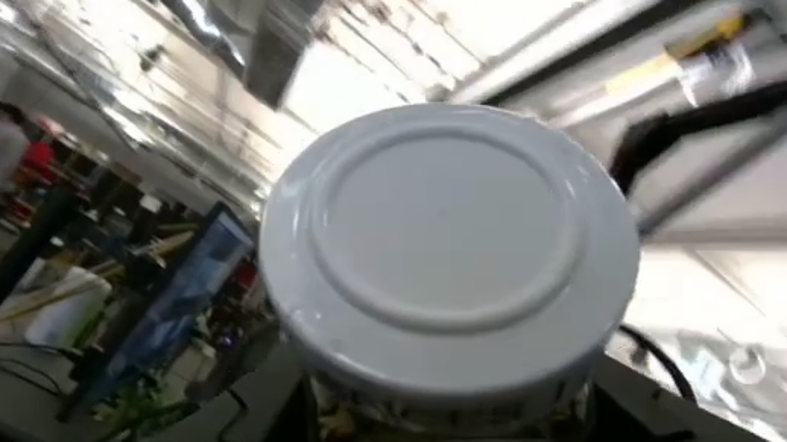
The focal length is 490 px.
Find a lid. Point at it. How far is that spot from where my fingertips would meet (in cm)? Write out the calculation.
Where the fingertips would meet: at (426, 347), depth ~ 11.0 cm
Lid: at (448, 251), depth ~ 5.5 cm
Ahead = object depth - fingertip depth = 5.5 - 11.0 = -5.5 cm
Right of the fingertips ~ -0.3 cm
Down from the fingertips ~ -2.0 cm
Straight-line distance = sqrt(ahead**2 + right**2 + down**2) = sqrt((-5.5)**2 + (-0.3)**2 + (-2.0)**2) = 5.9 cm
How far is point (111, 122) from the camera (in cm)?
483.5
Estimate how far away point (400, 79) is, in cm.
320.6
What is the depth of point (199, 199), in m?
5.090
